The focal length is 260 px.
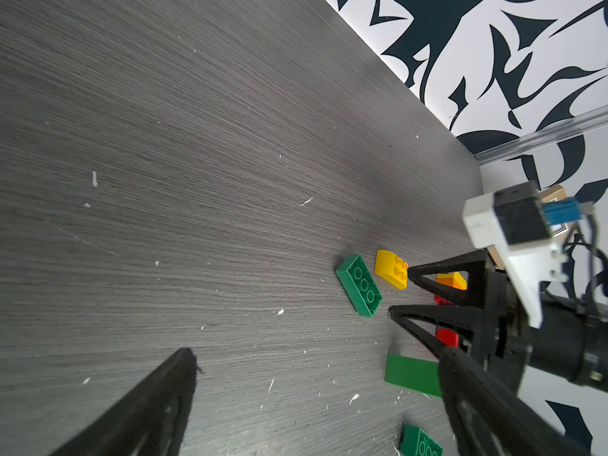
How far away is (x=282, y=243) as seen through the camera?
0.265 metres

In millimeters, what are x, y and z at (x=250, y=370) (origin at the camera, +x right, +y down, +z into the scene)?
(-45, 112, 220)

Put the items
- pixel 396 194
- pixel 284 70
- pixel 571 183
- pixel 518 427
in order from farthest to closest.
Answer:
pixel 571 183 > pixel 396 194 > pixel 284 70 > pixel 518 427

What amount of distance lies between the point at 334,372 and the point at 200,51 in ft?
1.097

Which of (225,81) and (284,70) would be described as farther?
(284,70)

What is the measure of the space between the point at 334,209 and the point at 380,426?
24.6cm

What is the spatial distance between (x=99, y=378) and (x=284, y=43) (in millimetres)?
365

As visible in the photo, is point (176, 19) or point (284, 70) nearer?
point (176, 19)

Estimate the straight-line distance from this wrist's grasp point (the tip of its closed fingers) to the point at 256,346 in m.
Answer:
0.147

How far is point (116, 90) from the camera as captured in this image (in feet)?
0.643

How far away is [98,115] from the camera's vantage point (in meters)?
0.186

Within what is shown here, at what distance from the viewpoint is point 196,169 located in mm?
223

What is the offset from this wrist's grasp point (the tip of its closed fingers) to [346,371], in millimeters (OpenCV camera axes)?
(44, 101, 189)

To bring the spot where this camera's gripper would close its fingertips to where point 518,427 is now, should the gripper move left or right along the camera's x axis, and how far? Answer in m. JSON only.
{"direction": "right", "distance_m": 0.047}

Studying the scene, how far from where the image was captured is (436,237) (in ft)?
1.614

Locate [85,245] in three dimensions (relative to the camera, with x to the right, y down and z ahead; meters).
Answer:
(-0.140, 0.010, 0.169)

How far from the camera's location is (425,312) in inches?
8.59

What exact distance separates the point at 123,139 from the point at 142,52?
0.079 meters

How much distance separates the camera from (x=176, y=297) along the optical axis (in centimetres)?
19.5

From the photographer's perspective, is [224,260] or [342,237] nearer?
[224,260]

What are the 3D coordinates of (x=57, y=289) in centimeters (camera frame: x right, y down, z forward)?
(-14.6, 3.4, 15.8)

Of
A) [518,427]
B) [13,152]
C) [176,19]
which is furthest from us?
[176,19]

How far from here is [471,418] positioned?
0.265 ft

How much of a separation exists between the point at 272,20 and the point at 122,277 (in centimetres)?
32.5

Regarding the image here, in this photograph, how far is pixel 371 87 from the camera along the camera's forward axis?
1.466 ft

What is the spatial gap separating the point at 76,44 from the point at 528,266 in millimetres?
356

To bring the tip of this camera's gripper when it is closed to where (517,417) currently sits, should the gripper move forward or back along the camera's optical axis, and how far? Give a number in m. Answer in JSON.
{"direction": "back", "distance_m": 0.035}
